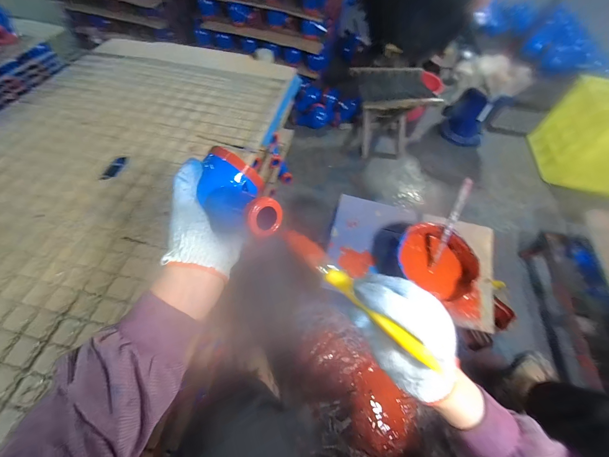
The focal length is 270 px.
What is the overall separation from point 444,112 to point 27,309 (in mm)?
1488

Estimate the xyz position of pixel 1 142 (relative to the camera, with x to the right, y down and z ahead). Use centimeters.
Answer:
(-60.9, -17.3, 54.4)

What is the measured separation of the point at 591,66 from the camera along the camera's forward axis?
1.14m

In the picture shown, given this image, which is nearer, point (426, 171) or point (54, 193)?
point (54, 193)

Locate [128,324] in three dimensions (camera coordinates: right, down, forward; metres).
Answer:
(-0.156, 0.085, 0.240)

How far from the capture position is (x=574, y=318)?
75.1 centimetres

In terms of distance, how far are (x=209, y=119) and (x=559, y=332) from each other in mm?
1132

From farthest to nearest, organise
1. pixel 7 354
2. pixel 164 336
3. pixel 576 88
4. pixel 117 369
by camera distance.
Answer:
pixel 576 88 → pixel 7 354 → pixel 164 336 → pixel 117 369

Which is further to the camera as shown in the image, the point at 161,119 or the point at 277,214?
the point at 161,119

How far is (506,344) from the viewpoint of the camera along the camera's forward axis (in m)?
0.77

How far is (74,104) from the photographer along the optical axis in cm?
62.3

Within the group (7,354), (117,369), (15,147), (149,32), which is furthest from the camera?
(149,32)

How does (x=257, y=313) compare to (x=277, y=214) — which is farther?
(x=257, y=313)

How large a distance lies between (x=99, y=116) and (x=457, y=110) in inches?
51.46

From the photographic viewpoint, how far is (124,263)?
1.386 feet

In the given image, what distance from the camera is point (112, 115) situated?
0.61 metres

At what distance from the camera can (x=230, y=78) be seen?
732 mm

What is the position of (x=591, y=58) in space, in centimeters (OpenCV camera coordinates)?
(118.7, -70.2, 112.0)

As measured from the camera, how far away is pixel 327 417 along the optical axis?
655 millimetres

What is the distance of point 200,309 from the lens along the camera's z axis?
0.27 m

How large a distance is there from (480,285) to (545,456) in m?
0.40

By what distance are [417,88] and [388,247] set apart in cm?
78.5

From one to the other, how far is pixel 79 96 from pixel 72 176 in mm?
267
